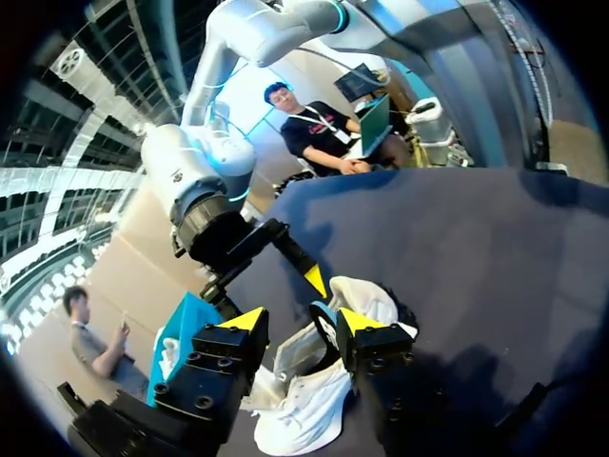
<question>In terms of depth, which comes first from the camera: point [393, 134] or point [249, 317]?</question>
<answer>Point [249, 317].</answer>
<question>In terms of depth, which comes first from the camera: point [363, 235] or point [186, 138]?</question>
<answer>Point [186, 138].</answer>
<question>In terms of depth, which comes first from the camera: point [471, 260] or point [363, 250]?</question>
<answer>Point [471, 260].</answer>
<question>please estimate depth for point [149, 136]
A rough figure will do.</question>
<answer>24 cm.</answer>
